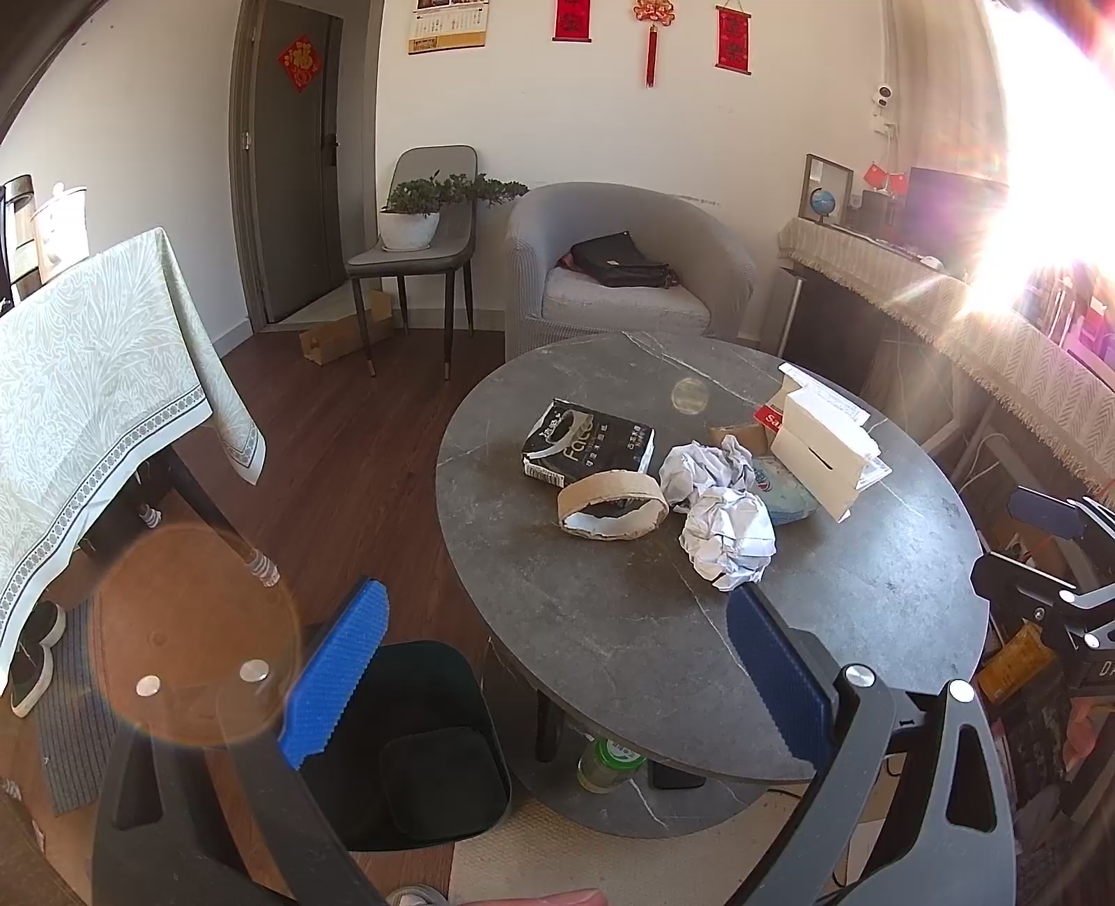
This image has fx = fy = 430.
The brown cardboard roll located at (605, 486) — how long is it?
A. 11 cm
B. 6 cm
B.

How far is the brown cardboard roll located at (605, 486) from where the picture was taken?
A. 22 cm
B. 34 cm
C. 14 cm
D. 9 cm
A.

Camera distance of the grey armchair located at (551, 303)?
A. 110 cm
B. 57 cm
A.

